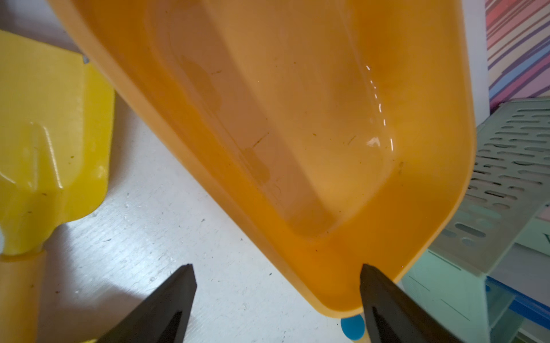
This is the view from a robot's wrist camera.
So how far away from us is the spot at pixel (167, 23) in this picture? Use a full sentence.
The z-distance from the camera to the spot at pixel (167, 23) is 111 mm.

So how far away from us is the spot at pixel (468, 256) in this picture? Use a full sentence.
The z-distance from the camera to the spot at pixel (468, 256) is 160 mm.

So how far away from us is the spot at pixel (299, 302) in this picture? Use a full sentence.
The z-distance from the camera to the spot at pixel (299, 302) is 204 mm.

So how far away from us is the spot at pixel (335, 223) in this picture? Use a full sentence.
The z-distance from the camera to the spot at pixel (335, 223) is 192 mm.

